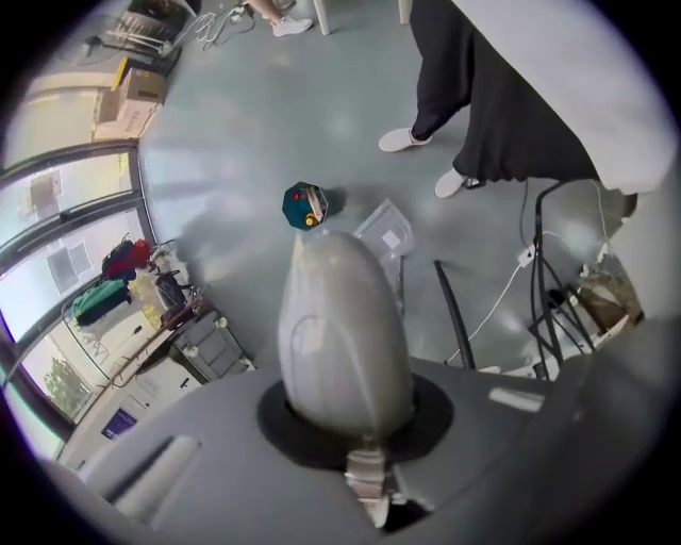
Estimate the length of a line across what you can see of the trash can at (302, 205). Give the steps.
True size ≈ 21.7 cm
Endpoints: (284, 215), (324, 195)
Size in the image = √((324 - 284)² + (215 - 195)²) = 45 px
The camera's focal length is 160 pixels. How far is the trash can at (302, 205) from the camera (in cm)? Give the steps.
Depth = focal length · true size / size in the image = 160 · 21.7 / 45 = 77.2 cm
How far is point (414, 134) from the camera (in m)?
0.580
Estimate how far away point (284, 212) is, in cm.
69.8
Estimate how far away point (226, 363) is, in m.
1.728
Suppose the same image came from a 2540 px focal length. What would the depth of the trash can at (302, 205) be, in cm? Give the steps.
Depth = focal length · true size / size in the image = 2540 · 21.7 / 45 = 1224.8 cm
